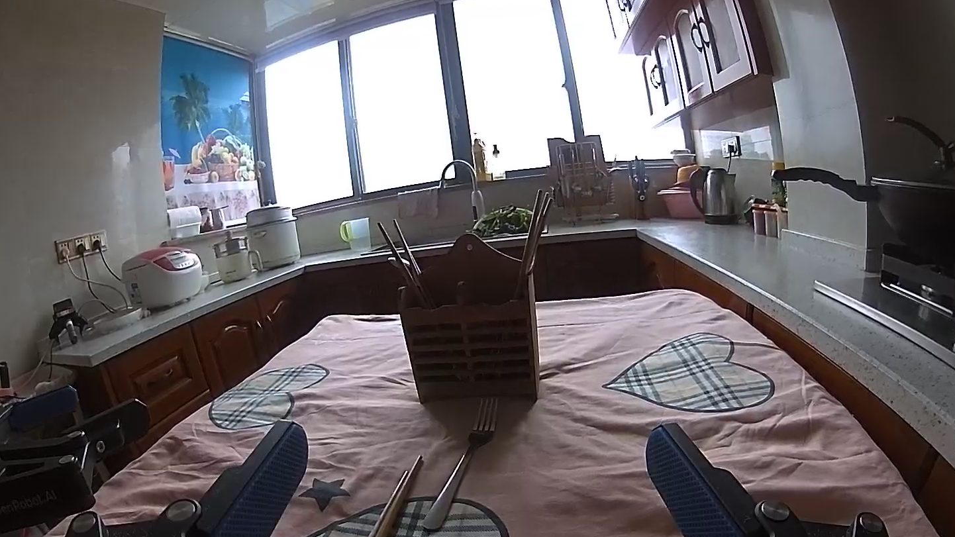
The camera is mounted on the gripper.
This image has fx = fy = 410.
Prompt: Which side should I shove the poster from, left or right, so it slides out of the frame across the closer side edge?
Response: Right

Prompt: Pushing the poster from its right side in the image, would it travel toward the edge or the middle of the photo?
Response: The edge

